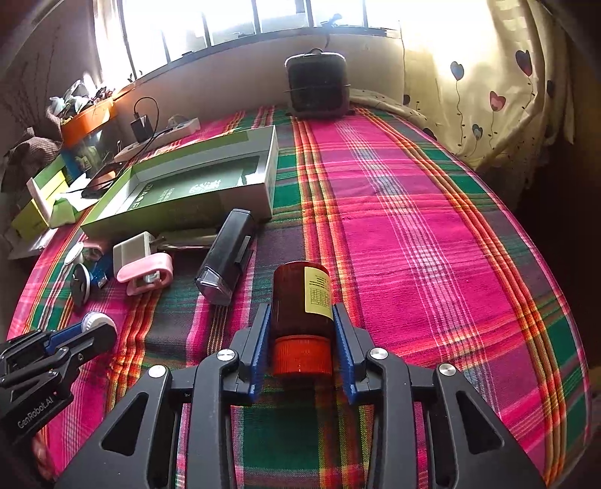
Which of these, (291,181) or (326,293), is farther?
(291,181)

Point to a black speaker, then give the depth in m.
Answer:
(317, 84), 0.335 m

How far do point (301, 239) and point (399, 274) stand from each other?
7.6 centimetres

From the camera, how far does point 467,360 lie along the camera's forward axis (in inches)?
3.74

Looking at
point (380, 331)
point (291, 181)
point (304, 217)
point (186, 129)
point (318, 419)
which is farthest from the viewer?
point (186, 129)

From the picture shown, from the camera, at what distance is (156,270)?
0.479 ft

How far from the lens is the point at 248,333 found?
91 mm

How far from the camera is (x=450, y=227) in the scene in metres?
0.16

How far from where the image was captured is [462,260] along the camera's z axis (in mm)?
141

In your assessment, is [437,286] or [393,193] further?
[393,193]

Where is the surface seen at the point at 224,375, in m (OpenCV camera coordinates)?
(-0.026, 0.043, 0.069)

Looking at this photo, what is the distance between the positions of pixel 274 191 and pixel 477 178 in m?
0.25

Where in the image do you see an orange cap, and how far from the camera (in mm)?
[303,355], 90 mm

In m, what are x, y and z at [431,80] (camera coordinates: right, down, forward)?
(0.330, -0.427, 0.382)

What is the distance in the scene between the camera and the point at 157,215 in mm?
184

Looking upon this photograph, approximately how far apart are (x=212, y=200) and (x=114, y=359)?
0.495 feet

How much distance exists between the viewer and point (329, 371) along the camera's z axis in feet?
0.30

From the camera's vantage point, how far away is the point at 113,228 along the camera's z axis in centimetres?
19.1

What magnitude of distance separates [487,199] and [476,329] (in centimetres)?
16.2

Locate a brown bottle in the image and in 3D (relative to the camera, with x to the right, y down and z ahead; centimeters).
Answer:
(300,298), at (0.1, 2.1, 10.4)
